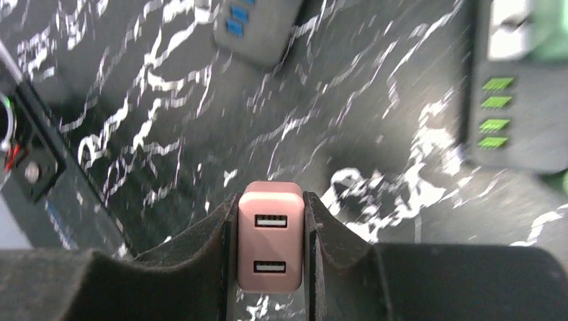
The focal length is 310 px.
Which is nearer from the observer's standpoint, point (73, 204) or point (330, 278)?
point (330, 278)

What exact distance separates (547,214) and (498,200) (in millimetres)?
26

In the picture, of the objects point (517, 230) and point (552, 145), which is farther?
point (517, 230)

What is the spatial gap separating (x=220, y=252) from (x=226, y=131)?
175 mm

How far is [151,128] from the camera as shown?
0.965 ft

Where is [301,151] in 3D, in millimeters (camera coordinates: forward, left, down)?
(239, -14, -7)

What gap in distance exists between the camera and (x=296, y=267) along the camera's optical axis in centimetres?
12.0

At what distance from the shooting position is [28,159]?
1.179ft

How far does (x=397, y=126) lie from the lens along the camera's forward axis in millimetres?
213

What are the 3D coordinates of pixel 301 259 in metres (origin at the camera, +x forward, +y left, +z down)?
(0.121, -0.007, 0.038)

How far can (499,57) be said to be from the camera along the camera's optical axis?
0.163 meters

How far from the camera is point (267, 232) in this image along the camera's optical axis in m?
0.119

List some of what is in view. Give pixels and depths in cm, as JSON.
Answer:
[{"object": "pink plug", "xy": [270, 237], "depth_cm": 11.9}]

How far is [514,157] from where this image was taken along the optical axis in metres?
0.163

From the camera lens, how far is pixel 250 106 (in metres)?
0.254

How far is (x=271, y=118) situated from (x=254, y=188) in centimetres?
13.1

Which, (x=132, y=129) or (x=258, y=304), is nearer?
(x=258, y=304)

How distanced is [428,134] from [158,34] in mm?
249
